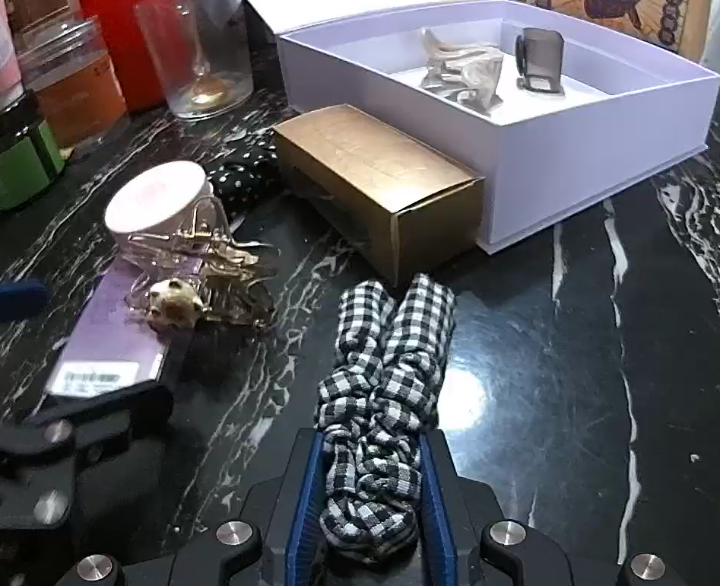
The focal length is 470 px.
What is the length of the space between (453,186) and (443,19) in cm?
26.8

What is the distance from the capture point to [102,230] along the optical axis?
247 millimetres

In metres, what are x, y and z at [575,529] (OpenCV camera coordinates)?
(0.061, 0.066, 0.110)

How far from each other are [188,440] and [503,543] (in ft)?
0.367

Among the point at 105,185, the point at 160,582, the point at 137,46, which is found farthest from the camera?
the point at 137,46

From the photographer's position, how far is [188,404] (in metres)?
0.156

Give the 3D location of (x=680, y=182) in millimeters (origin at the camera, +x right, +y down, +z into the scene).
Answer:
(190, -69, 226)

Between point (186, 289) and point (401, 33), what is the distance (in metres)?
0.295

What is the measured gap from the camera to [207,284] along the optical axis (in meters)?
0.157

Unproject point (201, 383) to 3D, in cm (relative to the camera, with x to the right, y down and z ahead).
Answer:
(-5.8, 3.3, 16.1)

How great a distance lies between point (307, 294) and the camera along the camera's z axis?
0.618ft

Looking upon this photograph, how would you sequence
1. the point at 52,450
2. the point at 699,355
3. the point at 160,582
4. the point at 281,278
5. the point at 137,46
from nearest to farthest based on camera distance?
the point at 160,582 < the point at 52,450 < the point at 699,355 < the point at 281,278 < the point at 137,46

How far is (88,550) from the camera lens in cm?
11.7

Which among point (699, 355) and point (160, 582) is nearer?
point (160, 582)

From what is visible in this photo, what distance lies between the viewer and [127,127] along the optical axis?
0.364 meters

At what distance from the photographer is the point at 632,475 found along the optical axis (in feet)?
0.387

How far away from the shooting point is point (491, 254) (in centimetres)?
19.3

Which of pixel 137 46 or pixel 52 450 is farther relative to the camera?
pixel 137 46

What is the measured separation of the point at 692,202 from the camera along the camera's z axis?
0.695ft

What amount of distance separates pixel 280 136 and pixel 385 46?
18.7cm

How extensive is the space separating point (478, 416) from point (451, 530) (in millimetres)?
68

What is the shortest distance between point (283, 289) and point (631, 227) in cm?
16.7

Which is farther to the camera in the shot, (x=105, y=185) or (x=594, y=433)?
(x=105, y=185)
